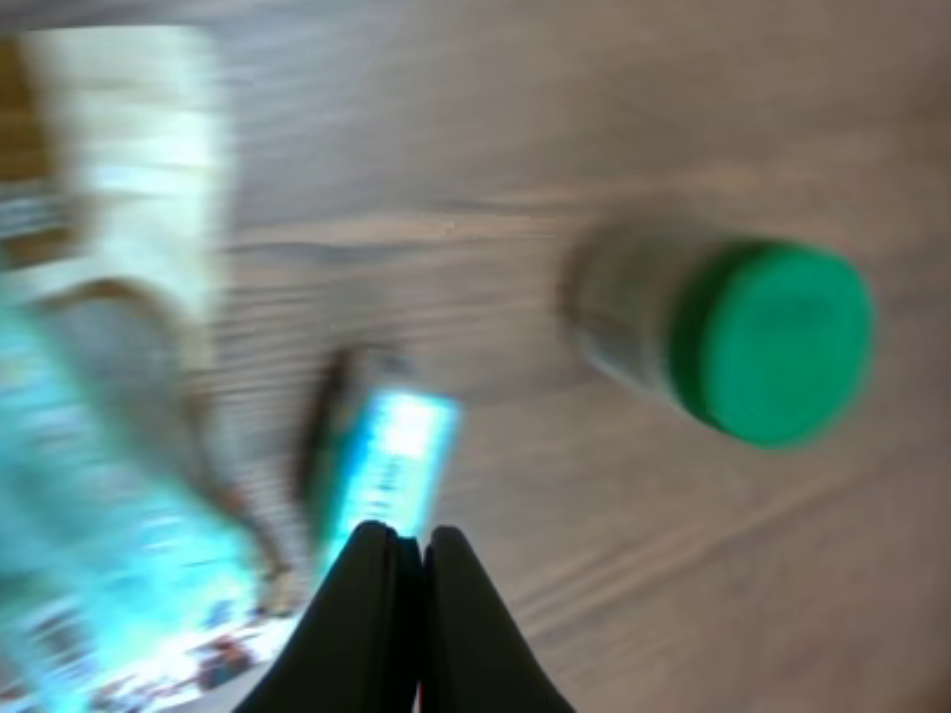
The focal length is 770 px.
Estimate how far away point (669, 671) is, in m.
0.367
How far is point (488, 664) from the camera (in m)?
0.061
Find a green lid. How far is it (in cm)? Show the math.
Location: (768, 347)
Edges: (746, 439), (795, 245)
Size in the image = sqrt((795 - 746)**2 + (439 - 245)**2) = 200 px
Actual size ~ 6.2 cm
Distance = focal length * actual size / size in the image = 770 * 6.2 / 200 = 23.9 cm
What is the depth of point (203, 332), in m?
0.247
